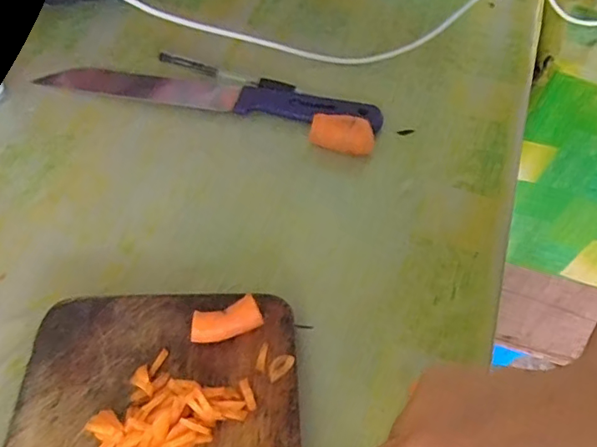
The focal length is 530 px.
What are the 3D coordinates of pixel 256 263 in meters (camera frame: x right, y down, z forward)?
(-0.026, 0.024, 0.323)

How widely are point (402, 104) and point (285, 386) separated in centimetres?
25.5

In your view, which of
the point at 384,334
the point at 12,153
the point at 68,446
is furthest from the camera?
the point at 12,153

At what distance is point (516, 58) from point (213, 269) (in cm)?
33.2

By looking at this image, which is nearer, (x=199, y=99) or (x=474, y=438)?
(x=474, y=438)

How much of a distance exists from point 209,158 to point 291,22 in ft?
0.665

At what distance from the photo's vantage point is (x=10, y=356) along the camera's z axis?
278 mm

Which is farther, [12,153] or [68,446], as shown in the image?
[12,153]

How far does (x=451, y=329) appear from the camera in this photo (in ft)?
0.988

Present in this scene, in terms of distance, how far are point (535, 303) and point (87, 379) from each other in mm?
696

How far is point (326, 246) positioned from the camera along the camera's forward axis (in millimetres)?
336

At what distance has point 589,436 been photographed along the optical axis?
0.604 feet

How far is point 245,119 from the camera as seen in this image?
1.331ft

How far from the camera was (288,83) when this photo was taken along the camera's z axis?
424 mm

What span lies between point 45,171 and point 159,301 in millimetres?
146

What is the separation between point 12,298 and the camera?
0.300 meters

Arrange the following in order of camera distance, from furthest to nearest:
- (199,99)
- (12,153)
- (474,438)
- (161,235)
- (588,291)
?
1. (588,291)
2. (199,99)
3. (12,153)
4. (161,235)
5. (474,438)

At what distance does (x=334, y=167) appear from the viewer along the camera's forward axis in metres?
0.377

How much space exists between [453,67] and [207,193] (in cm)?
24.7

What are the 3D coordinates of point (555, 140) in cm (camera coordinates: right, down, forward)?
(26.8, -8.7, 55.0)

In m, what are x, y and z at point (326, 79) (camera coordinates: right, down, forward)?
(0.023, -0.118, 0.433)

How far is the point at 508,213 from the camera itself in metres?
0.358

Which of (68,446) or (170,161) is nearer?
(68,446)
